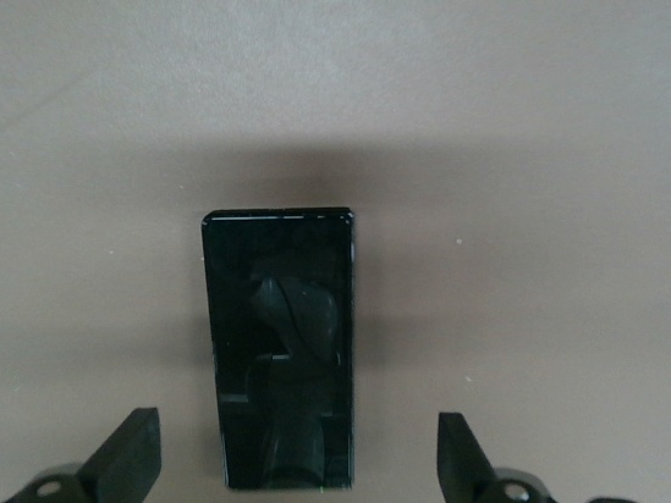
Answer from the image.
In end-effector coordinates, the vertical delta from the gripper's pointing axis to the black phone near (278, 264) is 4.7 cm up.
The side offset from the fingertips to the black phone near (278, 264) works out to 1.5 cm to the left.
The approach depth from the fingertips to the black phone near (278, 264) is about 6.2 cm.
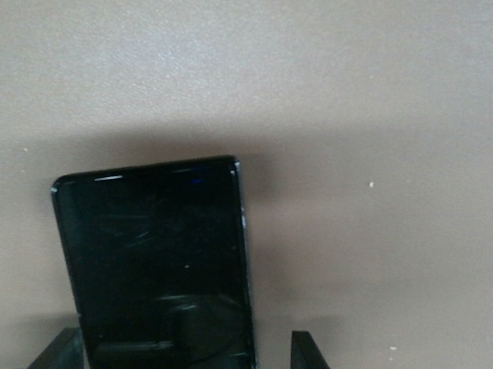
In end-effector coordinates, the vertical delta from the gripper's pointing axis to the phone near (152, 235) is 5.3 cm up.
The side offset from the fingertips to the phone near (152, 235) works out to 1.2 cm to the left.
